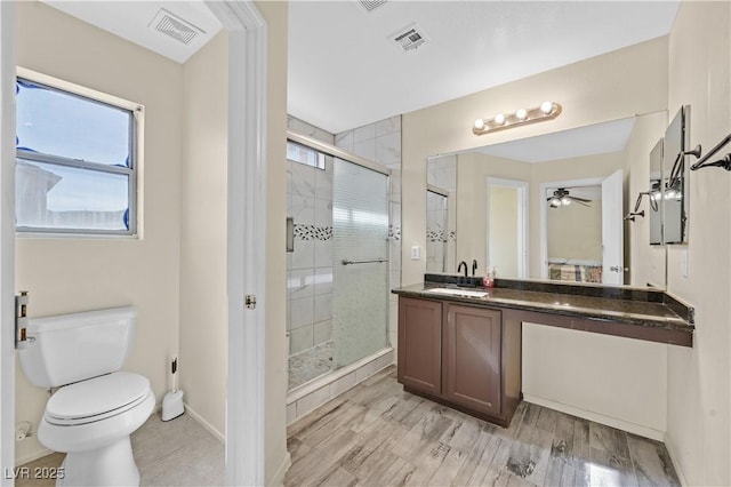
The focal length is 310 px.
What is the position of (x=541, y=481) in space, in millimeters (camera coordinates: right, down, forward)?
(857, 1157, 1489)

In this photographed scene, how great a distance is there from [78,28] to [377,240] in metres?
2.45

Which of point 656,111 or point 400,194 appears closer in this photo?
point 656,111

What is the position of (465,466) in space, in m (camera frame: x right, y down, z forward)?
(0.52, 1.16, 1.59)

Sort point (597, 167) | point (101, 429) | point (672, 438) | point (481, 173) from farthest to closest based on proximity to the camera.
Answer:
point (481, 173) → point (597, 167) → point (672, 438) → point (101, 429)

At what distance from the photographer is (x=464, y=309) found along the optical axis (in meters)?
2.03

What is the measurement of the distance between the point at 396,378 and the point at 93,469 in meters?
1.91

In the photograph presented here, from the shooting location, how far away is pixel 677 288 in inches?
61.1

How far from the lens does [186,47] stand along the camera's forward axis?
80.9 inches

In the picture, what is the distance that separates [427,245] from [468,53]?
1.44 meters

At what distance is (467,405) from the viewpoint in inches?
79.5

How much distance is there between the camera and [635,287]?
187cm

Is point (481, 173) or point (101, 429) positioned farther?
point (481, 173)

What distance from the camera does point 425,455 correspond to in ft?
5.47

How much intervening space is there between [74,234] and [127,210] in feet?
1.05

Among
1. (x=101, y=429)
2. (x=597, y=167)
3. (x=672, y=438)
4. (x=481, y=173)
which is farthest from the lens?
(x=481, y=173)

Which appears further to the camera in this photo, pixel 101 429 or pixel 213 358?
pixel 213 358

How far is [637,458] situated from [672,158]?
1591 millimetres

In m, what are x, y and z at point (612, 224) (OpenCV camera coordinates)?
(1.60, -0.12, 1.98)

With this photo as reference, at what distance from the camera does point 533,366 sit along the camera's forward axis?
224 cm

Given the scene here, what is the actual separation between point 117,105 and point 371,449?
8.83 ft

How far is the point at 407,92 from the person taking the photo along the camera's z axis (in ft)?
8.05

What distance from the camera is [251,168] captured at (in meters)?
1.32
